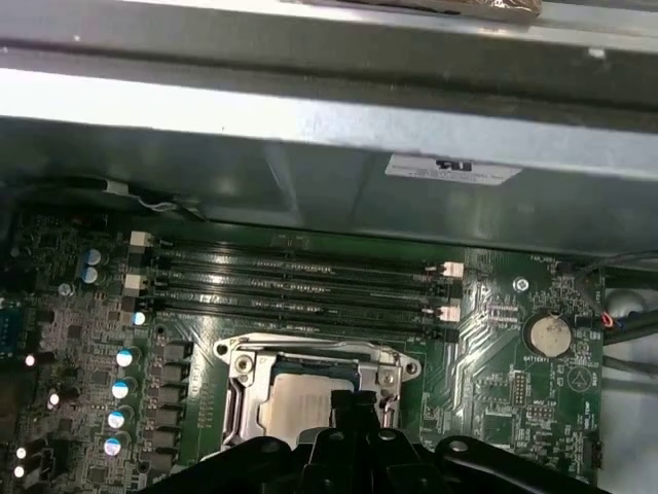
> Point (642, 304) is how far from the camera?
It's about 21.9 cm away.
> Camera-to-point (106, 206) range?
Close to 19.7 cm.
> how far is it point (203, 450) to point (180, 310)
Straight line: 6.9 cm.
> Give me the range from the camera to point (41, 367).
Roughly 20.0 cm.
> distance from camera to point (203, 450)?
About 19.7 cm.
> How far off is point (246, 294) from whoever took this picture?
Approximately 20.2 cm.
